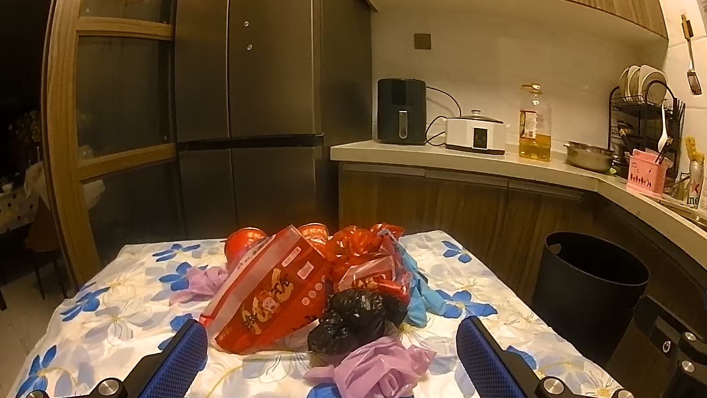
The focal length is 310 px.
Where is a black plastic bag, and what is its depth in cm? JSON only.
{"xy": [357, 315], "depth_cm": 28.5}
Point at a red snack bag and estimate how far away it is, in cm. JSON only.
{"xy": [272, 293], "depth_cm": 30.2}
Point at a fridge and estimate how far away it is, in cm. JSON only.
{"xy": [272, 20], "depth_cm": 84.4}
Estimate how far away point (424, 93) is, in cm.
122.2
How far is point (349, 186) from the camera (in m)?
1.106
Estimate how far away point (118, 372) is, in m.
0.246
